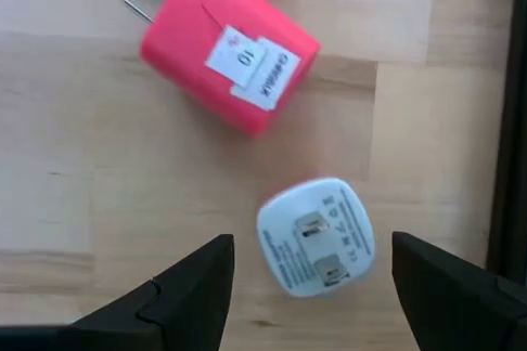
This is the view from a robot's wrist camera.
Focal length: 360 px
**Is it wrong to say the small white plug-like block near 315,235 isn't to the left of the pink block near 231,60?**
No.

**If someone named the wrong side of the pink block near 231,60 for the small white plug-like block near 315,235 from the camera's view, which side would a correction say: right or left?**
Right.

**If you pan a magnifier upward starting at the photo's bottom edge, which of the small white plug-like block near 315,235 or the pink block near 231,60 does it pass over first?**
The small white plug-like block.

